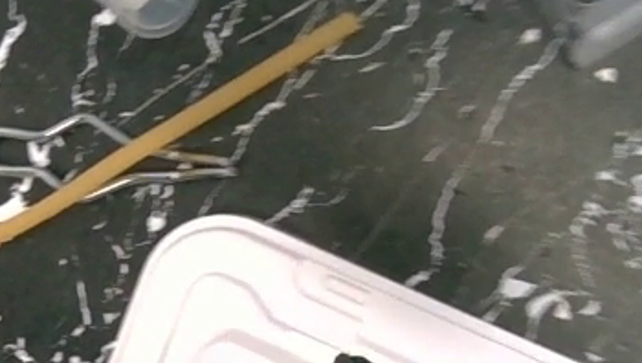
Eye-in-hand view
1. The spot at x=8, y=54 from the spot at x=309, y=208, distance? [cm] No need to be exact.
~14 centimetres.
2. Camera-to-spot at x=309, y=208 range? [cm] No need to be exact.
~29 centimetres.
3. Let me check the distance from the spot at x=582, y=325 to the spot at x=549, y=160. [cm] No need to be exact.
~6 centimetres.
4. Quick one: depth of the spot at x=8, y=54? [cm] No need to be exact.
~31 centimetres.
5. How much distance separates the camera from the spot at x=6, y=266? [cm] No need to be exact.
~31 centimetres.
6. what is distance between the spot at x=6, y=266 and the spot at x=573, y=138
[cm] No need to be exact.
~22 centimetres.
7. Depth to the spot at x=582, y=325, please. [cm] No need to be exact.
~27 centimetres.
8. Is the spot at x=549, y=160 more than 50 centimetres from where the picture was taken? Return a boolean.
False
